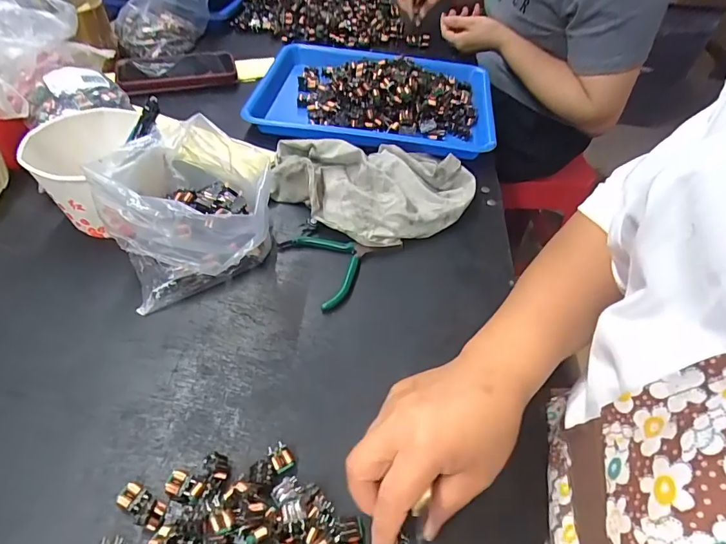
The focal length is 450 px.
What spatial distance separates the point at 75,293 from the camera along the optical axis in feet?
1.317

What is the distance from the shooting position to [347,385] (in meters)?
0.366

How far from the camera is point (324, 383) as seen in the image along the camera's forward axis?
1.196ft

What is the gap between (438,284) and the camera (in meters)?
0.443

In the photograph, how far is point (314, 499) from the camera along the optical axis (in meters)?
0.297

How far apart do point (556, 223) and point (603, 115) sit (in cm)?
66.5

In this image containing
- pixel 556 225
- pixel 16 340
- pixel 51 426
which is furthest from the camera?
pixel 556 225

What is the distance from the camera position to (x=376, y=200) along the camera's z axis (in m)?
0.466

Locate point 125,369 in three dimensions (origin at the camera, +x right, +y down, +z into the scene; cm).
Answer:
(-19.2, 7.9, 36.2)

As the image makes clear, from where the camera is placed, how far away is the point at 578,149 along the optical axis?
2.898 feet

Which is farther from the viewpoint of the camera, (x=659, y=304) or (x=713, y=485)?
(x=659, y=304)

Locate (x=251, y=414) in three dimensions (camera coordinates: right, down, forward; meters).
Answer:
(-0.085, 0.109, 0.343)

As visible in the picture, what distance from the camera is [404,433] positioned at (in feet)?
0.880

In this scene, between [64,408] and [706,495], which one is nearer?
[706,495]

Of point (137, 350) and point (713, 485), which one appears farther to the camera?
point (137, 350)

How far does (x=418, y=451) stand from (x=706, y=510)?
13.2cm

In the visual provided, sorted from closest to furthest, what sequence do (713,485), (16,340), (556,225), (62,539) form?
(713,485)
(62,539)
(16,340)
(556,225)

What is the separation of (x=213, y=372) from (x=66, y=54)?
1.374ft

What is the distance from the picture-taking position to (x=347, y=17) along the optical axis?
77.3 cm

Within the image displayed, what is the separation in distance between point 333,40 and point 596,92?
43.4cm

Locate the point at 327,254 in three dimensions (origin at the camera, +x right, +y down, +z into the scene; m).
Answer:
(-0.036, -0.018, 0.456)

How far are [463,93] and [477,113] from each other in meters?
0.043

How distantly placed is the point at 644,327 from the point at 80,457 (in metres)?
0.369
